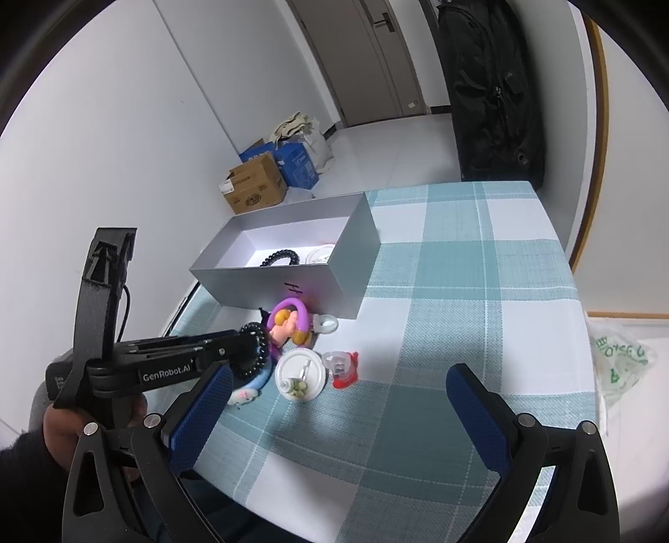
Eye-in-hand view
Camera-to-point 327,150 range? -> The camera is 155.1 centimetres from point 327,150.
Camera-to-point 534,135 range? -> The camera is 27.4 centimetres from point 534,135.
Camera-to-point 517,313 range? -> The camera is 15.7 centimetres from point 517,313.
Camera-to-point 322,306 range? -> The camera is 21.0 centimetres from point 322,306.
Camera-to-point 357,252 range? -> The camera is 21.1 centimetres from point 357,252.
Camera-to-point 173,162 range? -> The camera is 87.9 centimetres from point 173,162.
